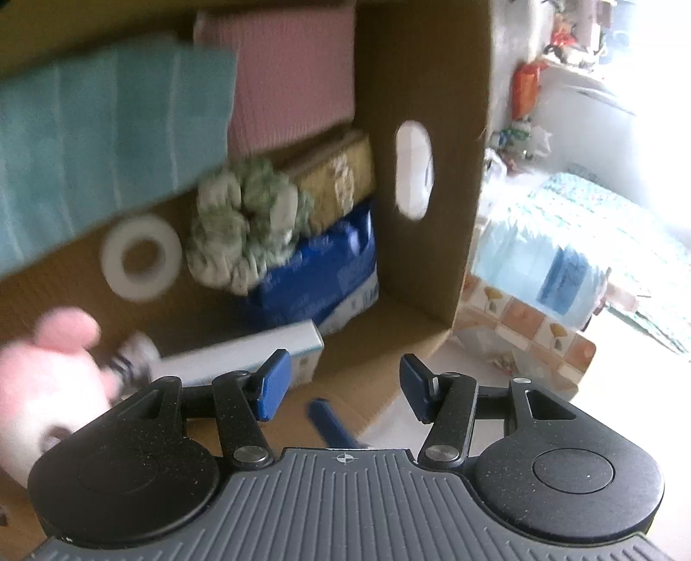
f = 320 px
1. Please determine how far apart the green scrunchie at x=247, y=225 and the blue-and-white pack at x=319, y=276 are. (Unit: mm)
63 mm
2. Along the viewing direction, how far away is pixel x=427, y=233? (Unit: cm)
23.8 cm
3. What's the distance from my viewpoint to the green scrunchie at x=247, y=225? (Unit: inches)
6.3 in
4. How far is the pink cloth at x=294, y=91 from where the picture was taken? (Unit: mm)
145 mm
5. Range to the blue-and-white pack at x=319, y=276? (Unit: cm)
20.6 cm
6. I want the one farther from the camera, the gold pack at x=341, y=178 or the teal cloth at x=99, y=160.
the gold pack
